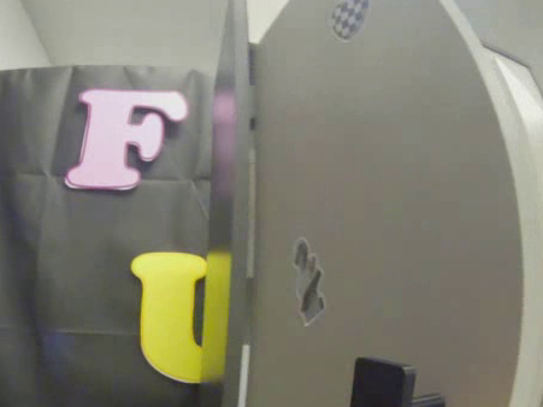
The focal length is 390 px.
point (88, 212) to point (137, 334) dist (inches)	13
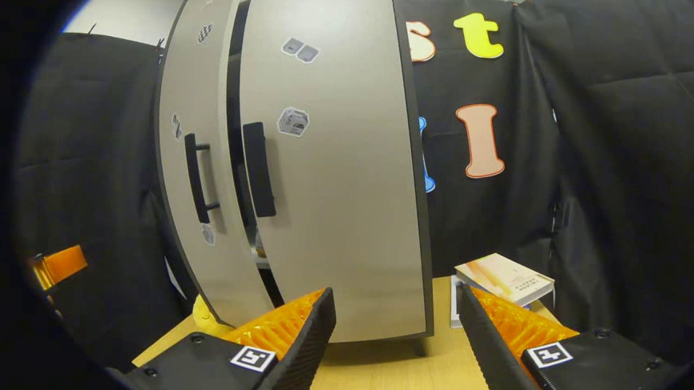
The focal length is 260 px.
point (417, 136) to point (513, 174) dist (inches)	28
